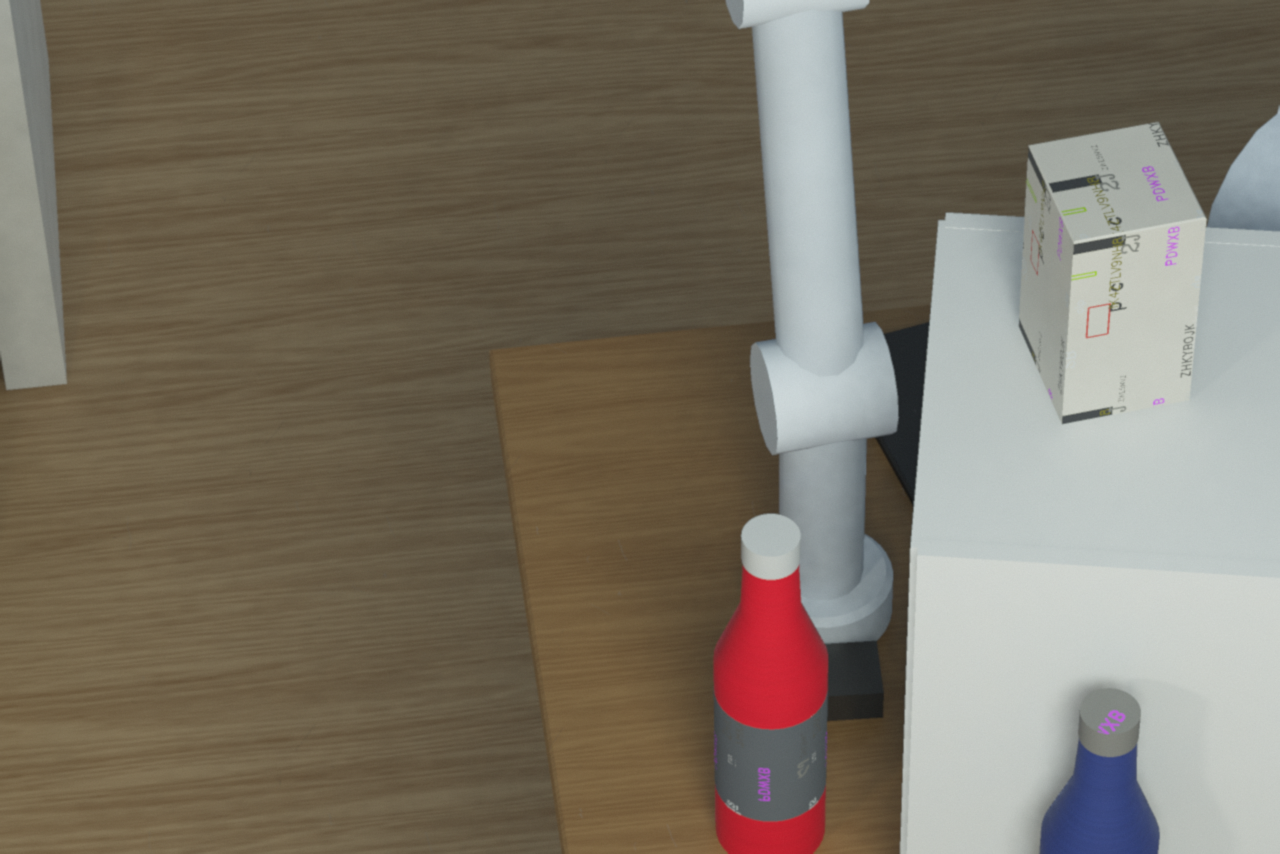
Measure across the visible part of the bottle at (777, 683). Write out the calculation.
Physical span ≈ 5.9 cm
Opposite edges: (714, 683), (827, 683)
Apparent span = 827 - 714 = 113 px
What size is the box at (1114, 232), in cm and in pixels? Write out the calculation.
Physical span ≈ 14.5 cm
Opposite edges: (1104, 415), (1120, 129)
Apparent span = sqrt((1120 - 1104)^2 + (415 - 129)^2) = 286 px
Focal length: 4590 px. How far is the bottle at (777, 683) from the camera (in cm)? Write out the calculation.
Depth = focal length * physical span / apparent span = 4590 * 5.9 / 113 = 239.7 cm
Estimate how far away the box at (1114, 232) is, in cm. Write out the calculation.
Depth = focal length * physical span / apparent span = 4590 * 14.5 / 286 = 232.7 cm
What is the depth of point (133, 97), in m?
3.95
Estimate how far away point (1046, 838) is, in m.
2.31
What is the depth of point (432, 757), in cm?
341.7
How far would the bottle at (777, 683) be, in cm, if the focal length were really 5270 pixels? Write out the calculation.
Depth = focal length * physical span / apparent span = 5270 * 5.9 / 113 = 275.2 cm
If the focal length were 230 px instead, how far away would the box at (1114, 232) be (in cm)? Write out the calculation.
Depth = focal length * physical span / apparent span = 230 * 14.5 / 286 = 11.7 cm
